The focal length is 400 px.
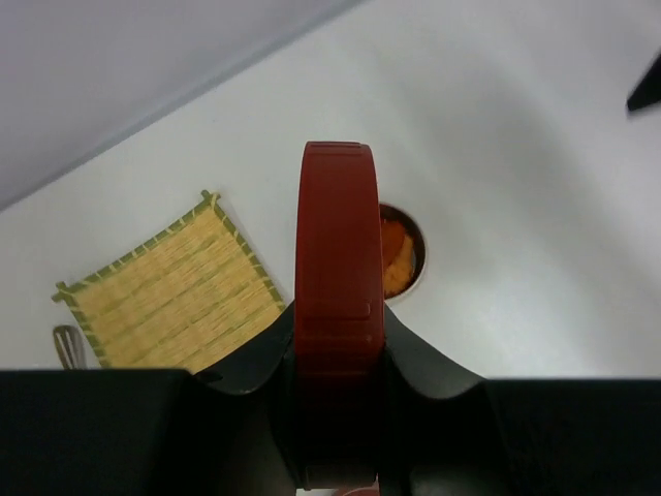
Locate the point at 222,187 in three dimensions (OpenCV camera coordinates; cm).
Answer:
(-14.3, -7.7, 50.8)

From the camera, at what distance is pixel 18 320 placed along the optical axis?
0.479 metres

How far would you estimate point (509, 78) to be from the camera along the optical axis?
0.524m

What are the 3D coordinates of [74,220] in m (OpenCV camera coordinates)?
(-0.331, -0.036, 0.508)

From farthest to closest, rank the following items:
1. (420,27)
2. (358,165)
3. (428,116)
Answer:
1. (420,27)
2. (428,116)
3. (358,165)

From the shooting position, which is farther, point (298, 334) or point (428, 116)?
point (428, 116)

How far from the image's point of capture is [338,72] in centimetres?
54.0

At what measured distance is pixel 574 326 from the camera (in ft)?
1.458

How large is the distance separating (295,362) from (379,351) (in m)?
0.020

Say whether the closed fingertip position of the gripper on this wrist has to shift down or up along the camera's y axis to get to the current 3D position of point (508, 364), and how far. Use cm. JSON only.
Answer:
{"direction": "down", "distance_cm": 10.7}

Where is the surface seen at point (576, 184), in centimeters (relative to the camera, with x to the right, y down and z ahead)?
(29.2, -7.8, 48.4)

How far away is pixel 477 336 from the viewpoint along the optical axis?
0.448 m

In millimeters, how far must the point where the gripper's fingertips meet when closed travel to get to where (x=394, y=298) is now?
285

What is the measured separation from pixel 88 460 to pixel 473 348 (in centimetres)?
45.8

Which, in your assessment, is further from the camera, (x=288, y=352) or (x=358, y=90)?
(x=358, y=90)

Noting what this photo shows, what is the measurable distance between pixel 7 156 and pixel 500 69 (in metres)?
0.617

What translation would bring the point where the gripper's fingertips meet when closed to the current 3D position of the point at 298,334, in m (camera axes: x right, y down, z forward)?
(-0.009, 0.001, -0.055)

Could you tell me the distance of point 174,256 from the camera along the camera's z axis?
482mm

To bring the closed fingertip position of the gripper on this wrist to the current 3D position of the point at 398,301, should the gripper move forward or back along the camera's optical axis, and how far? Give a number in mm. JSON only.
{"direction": "forward", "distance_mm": 310}

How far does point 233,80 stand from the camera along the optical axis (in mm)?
546

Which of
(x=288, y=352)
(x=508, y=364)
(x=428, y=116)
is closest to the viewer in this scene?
(x=288, y=352)

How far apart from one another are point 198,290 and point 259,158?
0.181m

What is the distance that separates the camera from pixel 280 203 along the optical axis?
498 mm

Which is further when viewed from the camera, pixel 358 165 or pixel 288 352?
pixel 358 165

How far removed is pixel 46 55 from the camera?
0.398 metres

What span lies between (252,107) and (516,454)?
556 mm
